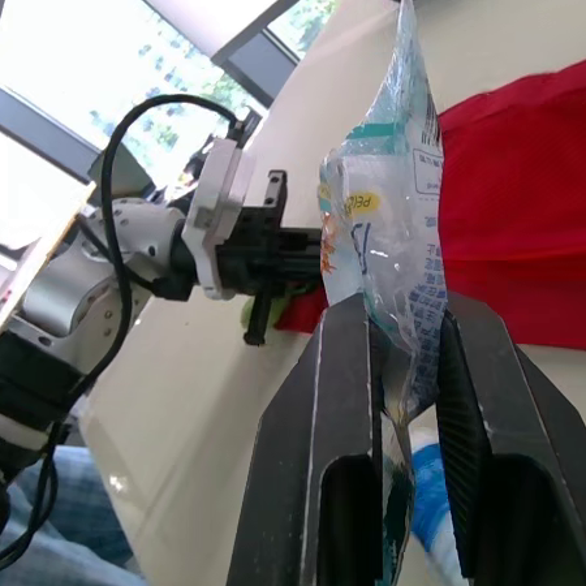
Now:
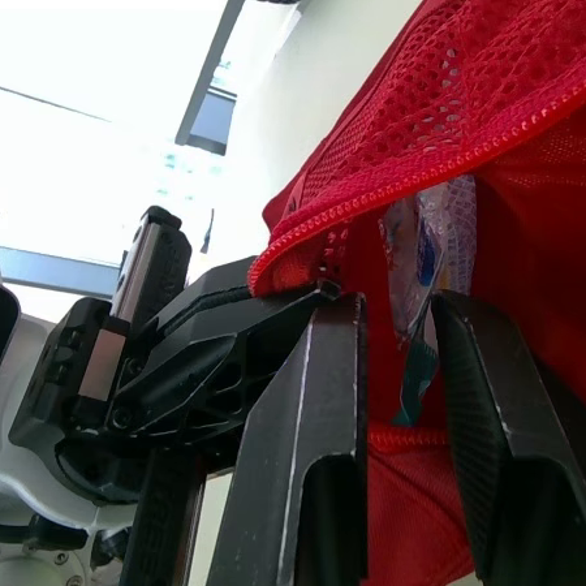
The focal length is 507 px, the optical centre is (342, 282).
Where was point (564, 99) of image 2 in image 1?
moved
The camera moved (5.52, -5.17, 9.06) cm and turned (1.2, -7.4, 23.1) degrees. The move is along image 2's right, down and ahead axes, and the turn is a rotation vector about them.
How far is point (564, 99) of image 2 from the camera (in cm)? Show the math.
Same point in image 1: it moved, so can't triangulate
Depth ≈ 7.0 cm
